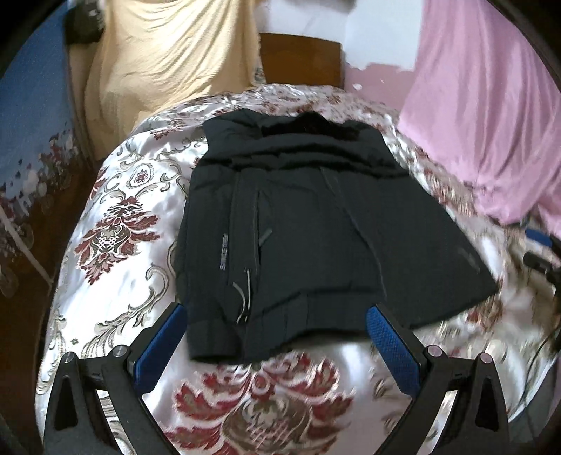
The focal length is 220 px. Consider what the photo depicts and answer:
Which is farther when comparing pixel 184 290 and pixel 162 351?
pixel 184 290

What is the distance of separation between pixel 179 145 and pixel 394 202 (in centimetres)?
53.5

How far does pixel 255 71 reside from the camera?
3.983 feet

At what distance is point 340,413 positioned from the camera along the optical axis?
0.137 meters

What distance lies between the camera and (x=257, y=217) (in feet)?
0.901

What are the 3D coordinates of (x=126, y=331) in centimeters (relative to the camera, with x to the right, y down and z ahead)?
(-14.4, 8.4, 15.6)

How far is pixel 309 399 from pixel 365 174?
433 millimetres

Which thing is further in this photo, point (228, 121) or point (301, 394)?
point (228, 121)

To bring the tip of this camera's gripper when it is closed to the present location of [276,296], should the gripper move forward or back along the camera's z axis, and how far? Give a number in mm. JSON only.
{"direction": "forward", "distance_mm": 63}

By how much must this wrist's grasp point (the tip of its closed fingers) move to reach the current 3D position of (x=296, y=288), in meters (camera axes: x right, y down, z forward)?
(0.019, 0.007, 0.073)

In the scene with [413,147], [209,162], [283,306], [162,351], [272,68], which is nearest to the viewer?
[162,351]

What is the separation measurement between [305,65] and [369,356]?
1.907 metres

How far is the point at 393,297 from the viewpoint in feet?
0.723

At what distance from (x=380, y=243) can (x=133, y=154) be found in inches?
23.08

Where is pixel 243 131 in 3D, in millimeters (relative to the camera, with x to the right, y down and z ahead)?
(-84, -284, 488)

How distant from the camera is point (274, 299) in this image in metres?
0.191

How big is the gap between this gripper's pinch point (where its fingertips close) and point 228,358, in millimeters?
84

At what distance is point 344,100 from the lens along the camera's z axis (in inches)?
40.87

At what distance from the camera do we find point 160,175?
0.376m

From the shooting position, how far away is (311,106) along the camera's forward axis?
0.852 metres

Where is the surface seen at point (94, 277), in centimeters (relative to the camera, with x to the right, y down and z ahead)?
(-21.8, 4.0, 18.7)

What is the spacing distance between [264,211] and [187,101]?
0.936m

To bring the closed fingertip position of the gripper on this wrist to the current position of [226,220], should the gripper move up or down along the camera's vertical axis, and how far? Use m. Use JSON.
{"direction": "up", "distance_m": 0.065}

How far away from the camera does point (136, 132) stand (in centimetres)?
56.4

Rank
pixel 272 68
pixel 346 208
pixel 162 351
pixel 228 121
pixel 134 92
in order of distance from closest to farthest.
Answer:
pixel 162 351, pixel 346 208, pixel 228 121, pixel 134 92, pixel 272 68

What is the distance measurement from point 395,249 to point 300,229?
0.446 feet

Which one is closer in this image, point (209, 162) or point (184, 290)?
point (184, 290)
